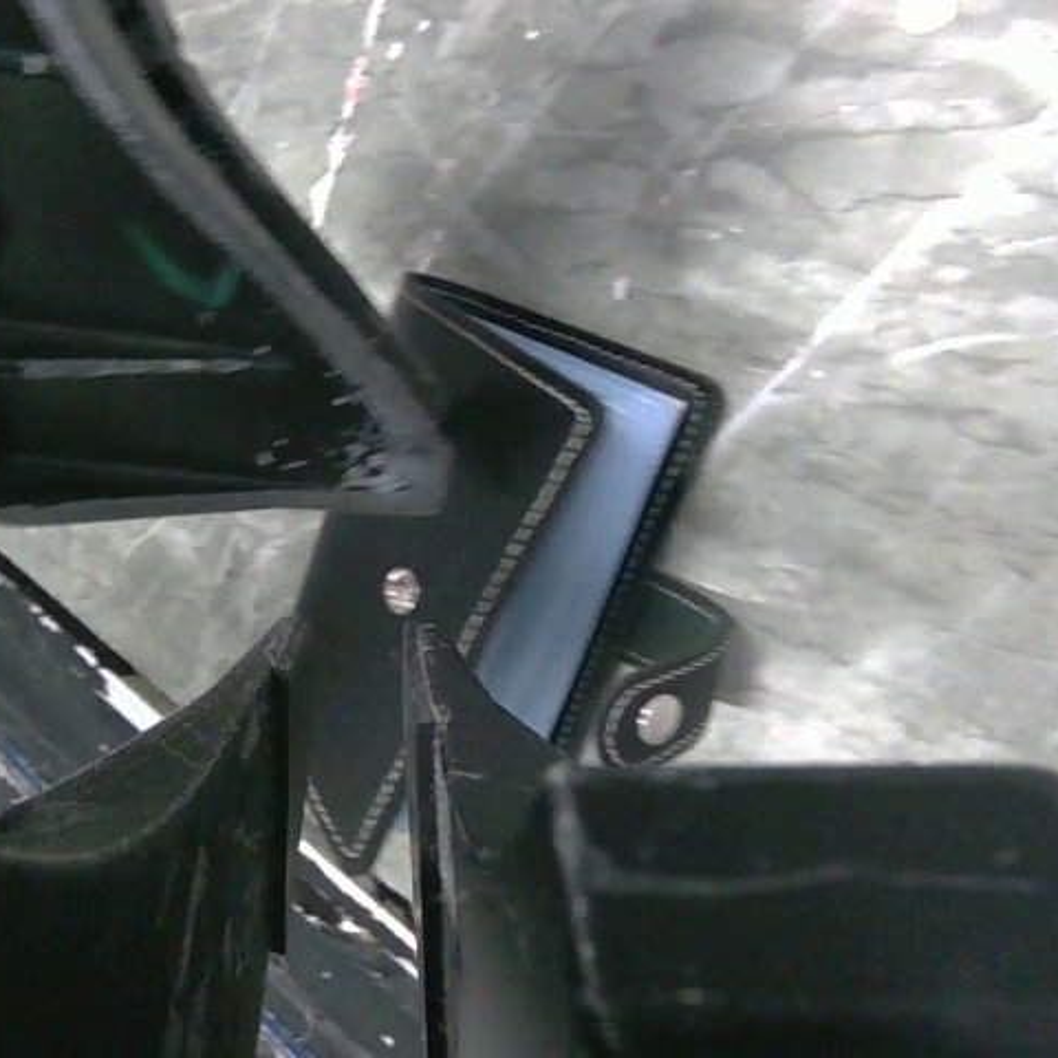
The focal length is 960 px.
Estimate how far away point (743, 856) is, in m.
0.032
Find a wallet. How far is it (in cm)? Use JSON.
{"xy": [574, 419], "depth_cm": 19.0}
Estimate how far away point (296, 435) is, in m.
0.155
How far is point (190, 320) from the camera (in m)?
0.143
